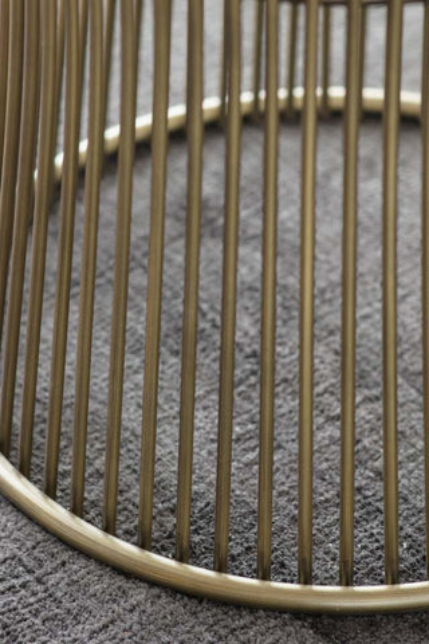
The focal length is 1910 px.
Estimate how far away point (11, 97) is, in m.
1.435
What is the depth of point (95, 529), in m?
1.487
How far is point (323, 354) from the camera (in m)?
1.680
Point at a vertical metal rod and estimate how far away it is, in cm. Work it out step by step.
Pixel: (362, 52)
Opposite edges: (361, 117), (363, 4)
Apparent size = sqrt((363 - 361)^2 + (117 - 4)^2) = 113 px
Actual size: about 11.0 cm
Depth = focal length * actual size / apparent size = 1910 * 11.0 / 113 = 185.9 cm
